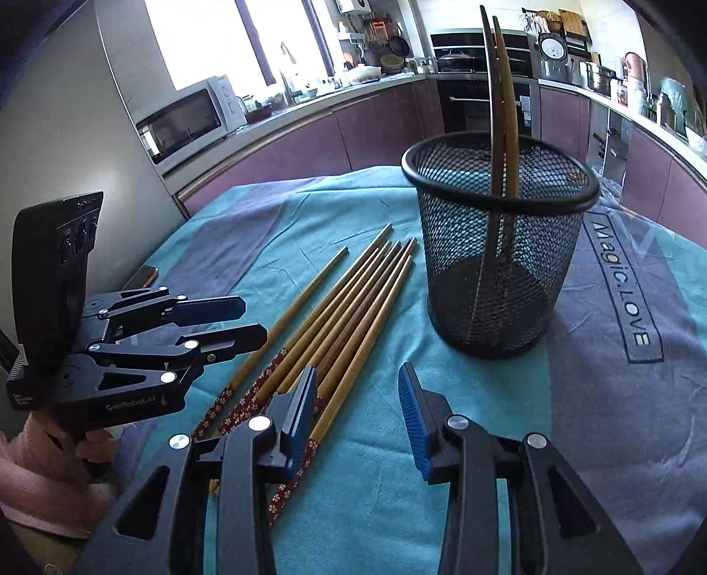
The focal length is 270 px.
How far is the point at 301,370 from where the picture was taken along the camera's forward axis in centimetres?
15.8

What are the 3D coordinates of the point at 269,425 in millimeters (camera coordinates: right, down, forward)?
(-27, 37, 76)

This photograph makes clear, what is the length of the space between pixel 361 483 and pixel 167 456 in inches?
3.48

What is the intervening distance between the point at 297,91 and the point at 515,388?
170.4 centimetres

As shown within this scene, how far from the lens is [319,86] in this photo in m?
1.336

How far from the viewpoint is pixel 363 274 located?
7.70 inches

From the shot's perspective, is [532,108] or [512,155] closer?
[512,155]

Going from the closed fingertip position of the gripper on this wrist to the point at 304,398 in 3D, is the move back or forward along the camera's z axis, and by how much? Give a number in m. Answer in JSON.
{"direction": "back", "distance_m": 0.033}

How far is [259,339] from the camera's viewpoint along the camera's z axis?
154 millimetres

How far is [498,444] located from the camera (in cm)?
6.7

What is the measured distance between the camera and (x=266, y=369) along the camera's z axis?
16.4 centimetres

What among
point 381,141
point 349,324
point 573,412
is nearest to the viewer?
point 573,412

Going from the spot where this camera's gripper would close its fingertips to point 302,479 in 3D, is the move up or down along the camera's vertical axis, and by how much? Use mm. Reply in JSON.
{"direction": "down", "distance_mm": 51}

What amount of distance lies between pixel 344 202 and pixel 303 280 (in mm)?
106

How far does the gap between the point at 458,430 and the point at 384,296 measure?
0.116 metres

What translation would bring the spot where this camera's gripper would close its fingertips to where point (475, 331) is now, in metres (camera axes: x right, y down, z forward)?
(0.060, -0.024, 0.000)

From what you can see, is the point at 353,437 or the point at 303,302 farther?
the point at 303,302

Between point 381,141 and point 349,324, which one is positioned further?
point 381,141

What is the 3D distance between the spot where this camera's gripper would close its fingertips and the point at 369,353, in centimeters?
3.1

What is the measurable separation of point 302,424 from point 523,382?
0.112 m

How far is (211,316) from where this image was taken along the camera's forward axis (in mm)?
172

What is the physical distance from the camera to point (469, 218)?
8.6cm

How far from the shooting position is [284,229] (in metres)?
0.273

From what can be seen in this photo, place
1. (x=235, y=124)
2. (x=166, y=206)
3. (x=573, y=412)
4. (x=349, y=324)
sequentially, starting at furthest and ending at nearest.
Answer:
(x=235, y=124) > (x=166, y=206) > (x=349, y=324) > (x=573, y=412)

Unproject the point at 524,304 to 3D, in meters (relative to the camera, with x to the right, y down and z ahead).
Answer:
(0.075, -0.002, 0.104)

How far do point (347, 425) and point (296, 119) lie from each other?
93.5cm

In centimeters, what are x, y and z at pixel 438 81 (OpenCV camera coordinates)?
(62.7, -172.0, 145.8)
